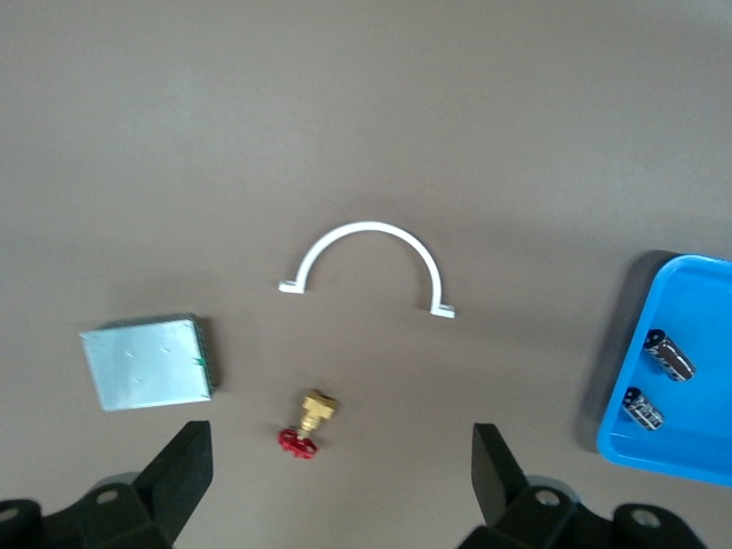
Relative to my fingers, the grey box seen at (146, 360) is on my left.
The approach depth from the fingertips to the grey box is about 33.5 centimeters.
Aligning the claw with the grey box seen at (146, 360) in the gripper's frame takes 24.5 centimeters left and 6.1 centimeters down.
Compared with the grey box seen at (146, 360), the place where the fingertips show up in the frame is lower.
